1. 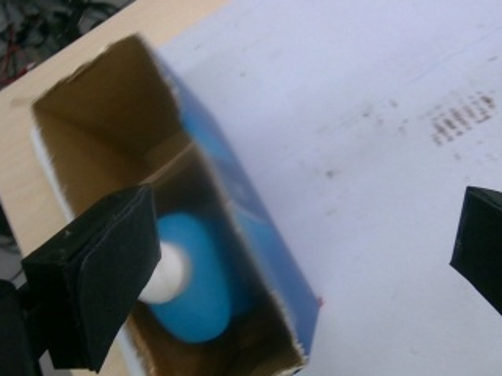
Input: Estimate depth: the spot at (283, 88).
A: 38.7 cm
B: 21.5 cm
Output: A
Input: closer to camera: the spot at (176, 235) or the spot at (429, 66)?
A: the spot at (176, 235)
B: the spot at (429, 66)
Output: A
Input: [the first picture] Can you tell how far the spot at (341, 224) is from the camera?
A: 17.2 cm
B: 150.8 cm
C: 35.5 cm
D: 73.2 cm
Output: C
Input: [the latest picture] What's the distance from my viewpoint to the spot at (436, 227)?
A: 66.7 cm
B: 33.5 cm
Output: B
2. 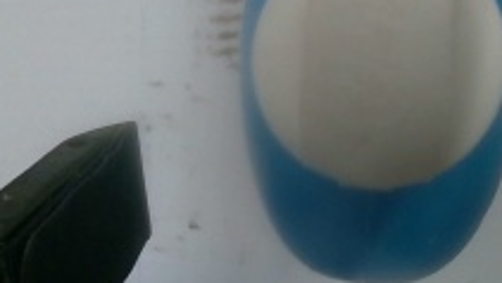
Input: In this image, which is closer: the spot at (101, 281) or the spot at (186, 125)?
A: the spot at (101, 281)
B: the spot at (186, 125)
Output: A
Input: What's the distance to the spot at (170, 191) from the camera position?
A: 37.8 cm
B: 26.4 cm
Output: A
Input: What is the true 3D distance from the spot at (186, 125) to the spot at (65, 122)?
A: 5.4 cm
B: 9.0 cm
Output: B
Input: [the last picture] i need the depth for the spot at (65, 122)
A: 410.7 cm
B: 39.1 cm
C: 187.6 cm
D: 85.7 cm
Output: B
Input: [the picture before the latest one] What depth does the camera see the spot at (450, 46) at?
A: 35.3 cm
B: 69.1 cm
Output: A
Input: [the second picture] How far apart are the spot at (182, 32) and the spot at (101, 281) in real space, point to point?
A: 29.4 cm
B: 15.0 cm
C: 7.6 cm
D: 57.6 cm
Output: A
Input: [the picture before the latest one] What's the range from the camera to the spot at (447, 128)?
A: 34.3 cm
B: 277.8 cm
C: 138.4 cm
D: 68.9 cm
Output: A
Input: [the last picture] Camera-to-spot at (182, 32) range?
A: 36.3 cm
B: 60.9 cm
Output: A
